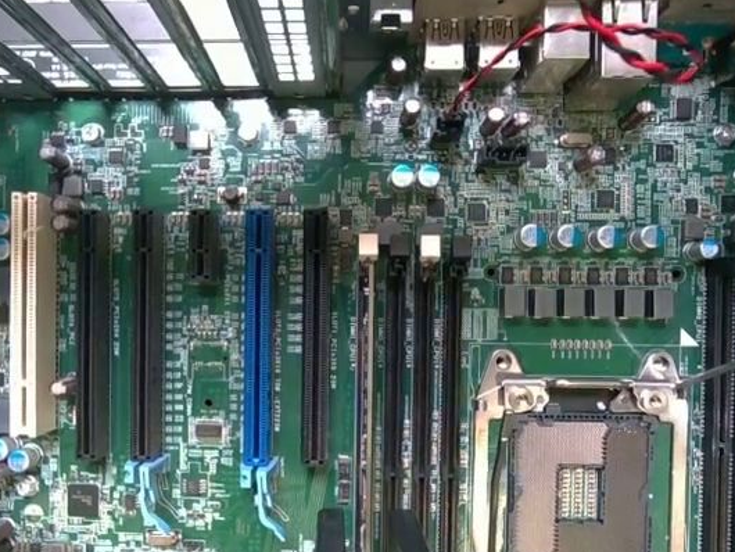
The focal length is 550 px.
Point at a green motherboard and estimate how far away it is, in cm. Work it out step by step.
Pixel: (416, 294)
Opposite edges: (50, 380), (701, 349)
Span in the image = sqrt((701 - 50)^2 + (380 - 349)^2) = 652 px
True span ≈ 23.8 cm
Depth = focal length * true span / span in the image = 550 * 23.8 / 652 = 20.1 cm
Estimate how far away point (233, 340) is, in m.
0.202
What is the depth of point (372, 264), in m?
0.184
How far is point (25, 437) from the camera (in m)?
0.203
